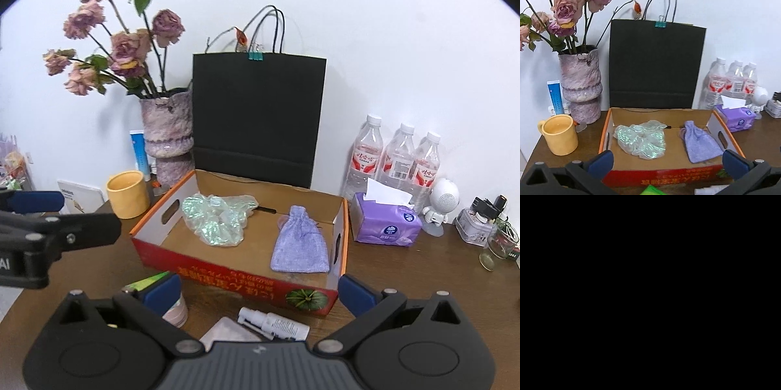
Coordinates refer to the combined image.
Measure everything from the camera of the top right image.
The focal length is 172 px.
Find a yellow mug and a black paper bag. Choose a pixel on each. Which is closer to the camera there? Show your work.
Yellow mug: at (559, 135), depth ≈ 36.6 cm
Black paper bag: at (655, 63), depth ≈ 45.4 cm
Compare the depths: 36.6 < 45.4
Answer: yellow mug
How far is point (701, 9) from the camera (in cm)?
49.5
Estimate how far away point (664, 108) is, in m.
0.527
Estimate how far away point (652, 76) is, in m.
0.471
